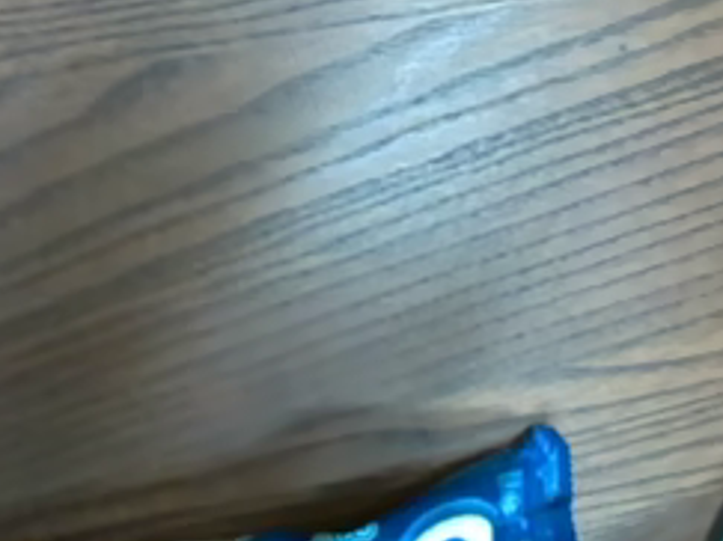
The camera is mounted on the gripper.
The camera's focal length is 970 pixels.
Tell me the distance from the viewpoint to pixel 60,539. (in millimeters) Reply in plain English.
The camera is 317 millimeters from pixel 60,539.

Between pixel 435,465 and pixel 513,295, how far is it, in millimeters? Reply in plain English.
My estimate is 62 millimeters.

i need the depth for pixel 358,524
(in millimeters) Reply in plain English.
It's roughly 323 millimeters from the lens.

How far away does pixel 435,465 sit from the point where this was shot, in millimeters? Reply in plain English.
I'd estimate 322 millimeters.

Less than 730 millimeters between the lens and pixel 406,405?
Yep.

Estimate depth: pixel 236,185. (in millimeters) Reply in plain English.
That's 310 millimeters.

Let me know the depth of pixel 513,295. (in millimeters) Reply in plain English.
I'd say 319 millimeters.

